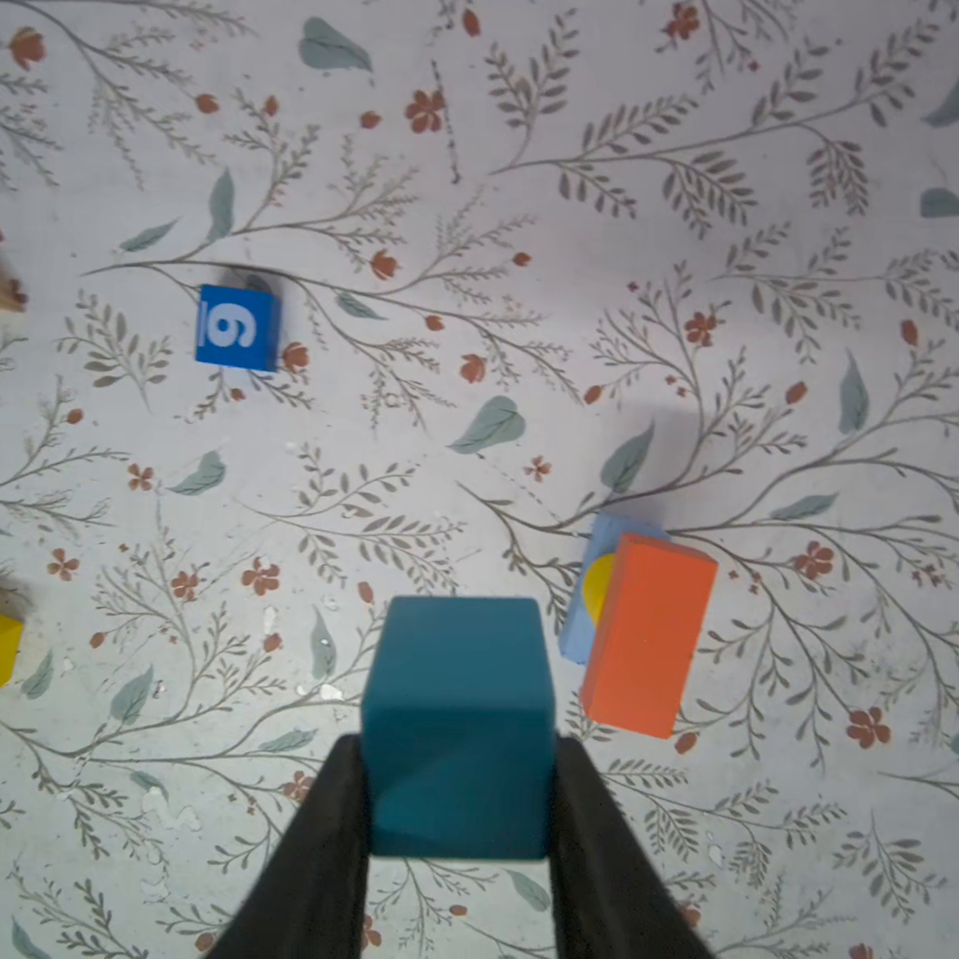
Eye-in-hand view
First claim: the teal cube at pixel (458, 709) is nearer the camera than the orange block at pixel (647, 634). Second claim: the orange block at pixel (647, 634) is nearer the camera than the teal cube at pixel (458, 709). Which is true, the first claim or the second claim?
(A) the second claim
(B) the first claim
B
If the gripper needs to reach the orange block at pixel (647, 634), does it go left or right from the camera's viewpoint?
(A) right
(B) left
A
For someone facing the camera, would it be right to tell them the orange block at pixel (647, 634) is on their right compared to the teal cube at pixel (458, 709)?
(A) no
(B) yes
A
